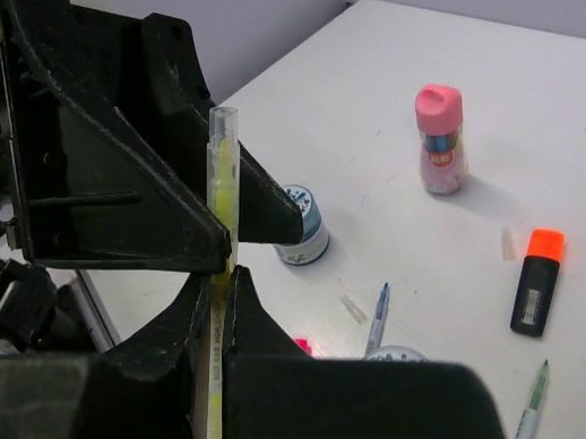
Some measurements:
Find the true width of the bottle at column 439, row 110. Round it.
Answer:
4cm.
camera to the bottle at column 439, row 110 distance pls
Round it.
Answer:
41cm.
